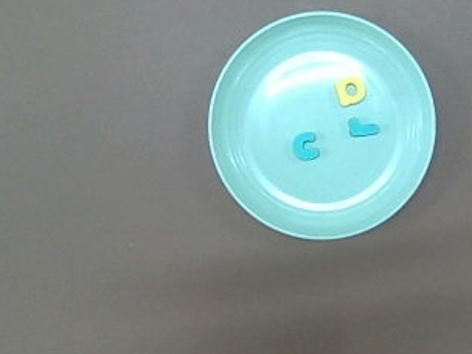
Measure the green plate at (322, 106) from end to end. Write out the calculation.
Physical size ≈ 19.8 cm
Edges: (208, 125), (435, 125)
Size in pixels = 435 − 208 = 227 px
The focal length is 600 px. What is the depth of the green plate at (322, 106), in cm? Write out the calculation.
Depth = focal length × physical size / size in pixels = 600 × 19.8 / 227 = 52.3 cm
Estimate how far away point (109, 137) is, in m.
0.556
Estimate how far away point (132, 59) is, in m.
0.546
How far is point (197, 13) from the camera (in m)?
0.538
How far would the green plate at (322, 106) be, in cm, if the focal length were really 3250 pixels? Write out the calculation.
Depth = focal length × physical size / size in pixels = 3250 × 19.8 / 227 = 283.5 cm
